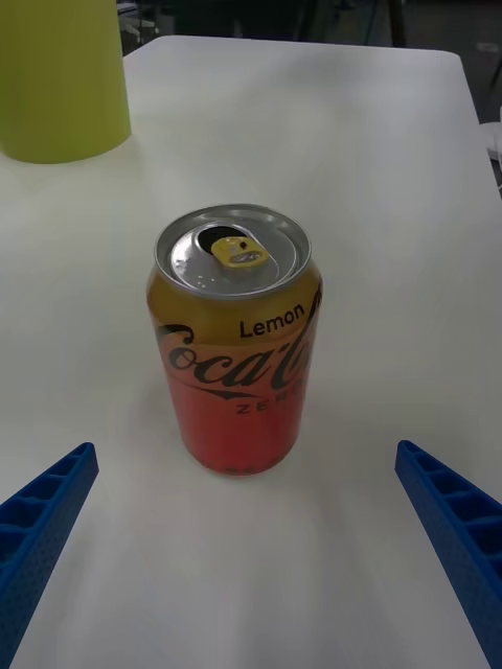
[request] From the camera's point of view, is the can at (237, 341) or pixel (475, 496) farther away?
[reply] The can at (237, 341).
